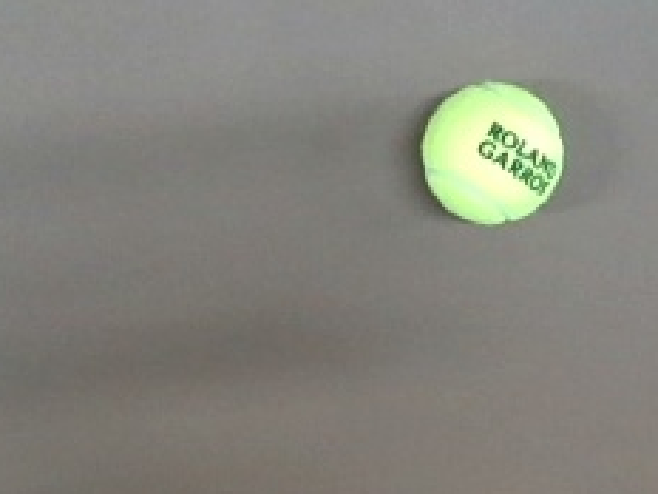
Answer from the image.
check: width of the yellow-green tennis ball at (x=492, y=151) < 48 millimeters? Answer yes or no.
no
